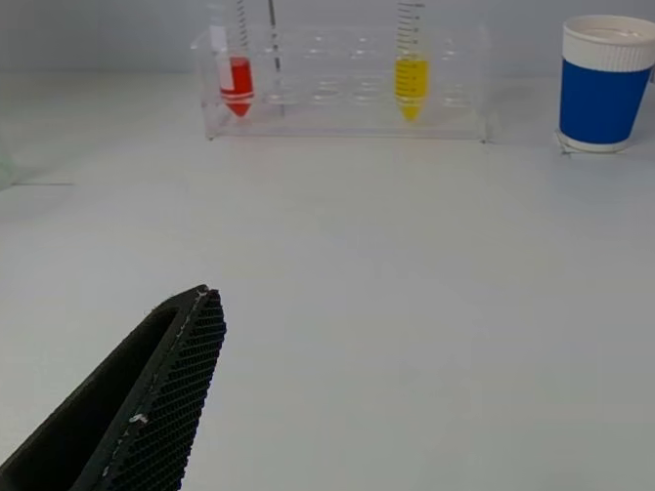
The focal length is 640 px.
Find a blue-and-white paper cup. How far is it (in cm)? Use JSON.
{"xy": [611, 43], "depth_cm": 46.0}
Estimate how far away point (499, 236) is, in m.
0.418
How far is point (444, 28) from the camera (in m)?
0.645
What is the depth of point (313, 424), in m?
0.288
